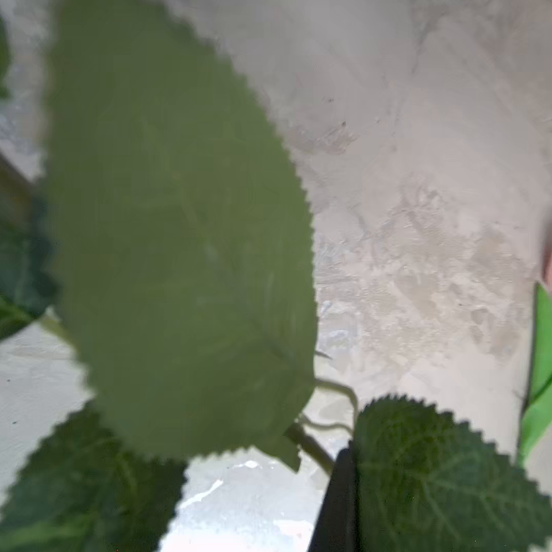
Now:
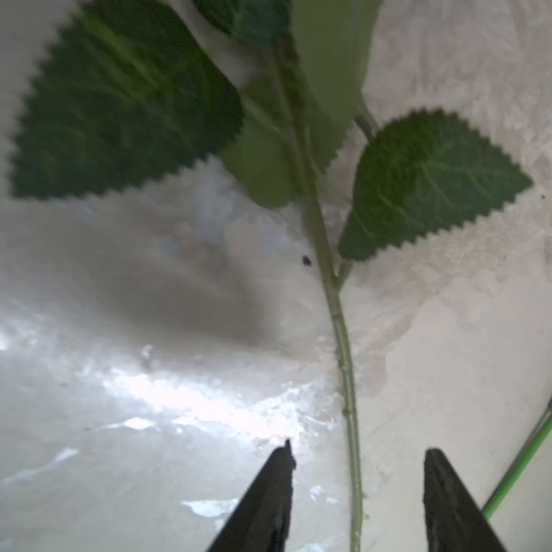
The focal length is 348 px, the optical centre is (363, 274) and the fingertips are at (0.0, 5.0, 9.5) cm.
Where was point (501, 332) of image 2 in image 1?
[459, 392]
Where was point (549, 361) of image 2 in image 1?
[503, 410]
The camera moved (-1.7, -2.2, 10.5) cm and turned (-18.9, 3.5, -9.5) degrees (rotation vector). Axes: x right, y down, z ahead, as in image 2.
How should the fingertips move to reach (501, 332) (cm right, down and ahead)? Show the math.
Same point in image 1: (459, 392)
Lens distortion: small
Corrected for the turn = (459, 392) rotated by (18.9, -3.5, 9.5) degrees = (421, 284)
Parallax in x = 421 − 501 = -80 px
Pixels from centre = 421 − 363 = 58 px
Depth = (focal length × move right − pixels from centre × move ahead) ÷ parallax = (348 × (-1.7) − 58 × 10.5) ÷ (-80) = (-591.6 − 609) ÷ (-80) = -1200.6 ÷ (-80) = 15.0 cm
Right of the camera = (x − centre x) × depth ÷ focal length = (501 − 363) × 15.0 ÷ 348 = 5.9 cm
Down from the camera = (y − centre y) × depth ÷ focal length = (332 − 274) × 15.0 ÷ 348 = 2.5 cm
From the fingertips = (right, down, depth) − fingertips = (5.9, 2.5, 15.0) − (0.0, 5.0, 9.5) = (5.9, -2.5, 5.5) cm
Would the fingertips close on that exact spot? no
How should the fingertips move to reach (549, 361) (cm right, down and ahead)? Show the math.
Same point in image 1: (503, 410)
Lens distortion: small
Corrected for the turn = (503, 410) rotated by (18.9, -3.5, 9.5) degrees = (456, 305)
Parallax in x = 456 − 549 = -93 px
Pixels from centre = 456 − 363 = 93 px
Depth = (focal length × move right − pixels from centre × move ahead) ÷ parallax = (348 × (-1.7) − 93 × 10.5) ÷ (-93) = (-591.6 − 976.5) ÷ (-93) = -1568.1 ÷ (-93) = 16.9 cm
Right of the camera ≈ 9.1 cm
Down from the camera ≈ 4.0 cm
From the fingertips = (right, down, depth) − fingertips = (9.1, 4.0, 16.9) − (0.0, 5.0, 9.5) = (9.1, -1.0, 7.4) cm
Would the fingertips close on that exact spot? no
